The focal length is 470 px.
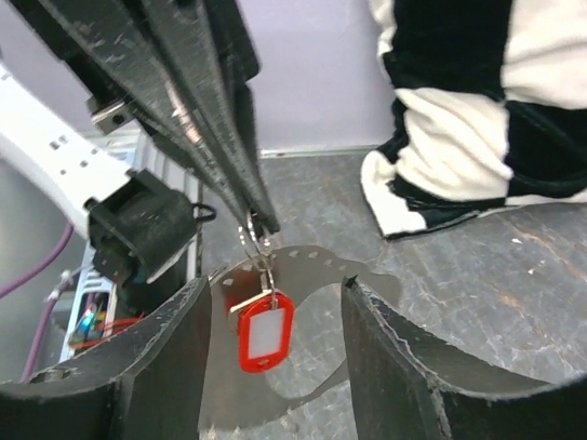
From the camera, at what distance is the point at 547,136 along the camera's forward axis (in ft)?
1.70

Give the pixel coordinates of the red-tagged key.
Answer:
[263,335]

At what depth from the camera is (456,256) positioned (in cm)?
55.1

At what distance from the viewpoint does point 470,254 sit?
55.4 centimetres

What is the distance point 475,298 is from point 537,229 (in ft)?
0.50

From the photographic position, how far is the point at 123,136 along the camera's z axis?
679 millimetres

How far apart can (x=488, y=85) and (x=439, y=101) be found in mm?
53

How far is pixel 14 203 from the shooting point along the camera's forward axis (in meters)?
0.58

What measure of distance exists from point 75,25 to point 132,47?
1.8 centimetres

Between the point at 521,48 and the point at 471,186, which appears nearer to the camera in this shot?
the point at 521,48

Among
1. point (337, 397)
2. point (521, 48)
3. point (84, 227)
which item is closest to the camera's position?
point (84, 227)

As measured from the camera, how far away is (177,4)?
151 mm

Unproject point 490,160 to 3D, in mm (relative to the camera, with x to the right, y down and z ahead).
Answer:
(221, -67, 532)

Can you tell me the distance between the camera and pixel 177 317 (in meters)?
0.10

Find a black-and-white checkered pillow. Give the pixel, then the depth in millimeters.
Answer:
(528, 81), 481 millimeters

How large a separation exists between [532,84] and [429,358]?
0.48 m

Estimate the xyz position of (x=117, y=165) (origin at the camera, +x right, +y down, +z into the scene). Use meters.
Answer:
(-0.152, -0.047, 0.401)

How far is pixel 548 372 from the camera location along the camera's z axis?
45.2cm

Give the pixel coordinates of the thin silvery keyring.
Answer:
(250, 240)

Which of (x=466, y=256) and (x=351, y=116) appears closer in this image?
(x=466, y=256)
